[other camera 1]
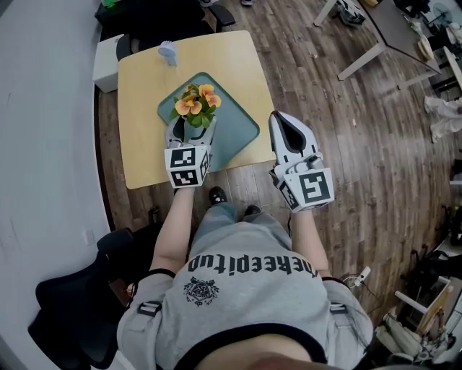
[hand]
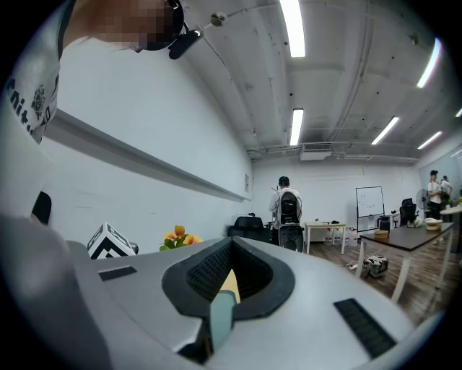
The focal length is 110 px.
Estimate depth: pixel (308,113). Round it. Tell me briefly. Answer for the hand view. The distance between the lens and pixel (308,113) is 2.1 m.
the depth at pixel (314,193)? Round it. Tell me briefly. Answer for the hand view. Pixel (314,193) has a depth from the camera of 3.2 m.
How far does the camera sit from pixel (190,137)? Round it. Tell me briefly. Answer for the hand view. The camera's distance to pixel (190,137) comes out to 1.3 m.
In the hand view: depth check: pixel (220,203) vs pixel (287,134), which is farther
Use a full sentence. Of pixel (220,203) and pixel (287,134), the camera is farther from pixel (287,134).
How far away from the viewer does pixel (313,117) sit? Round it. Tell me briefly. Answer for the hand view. The depth of pixel (313,117) is 2.2 m.
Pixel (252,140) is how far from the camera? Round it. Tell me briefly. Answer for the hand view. The camera is separated from pixel (252,140) by 3.1 m.
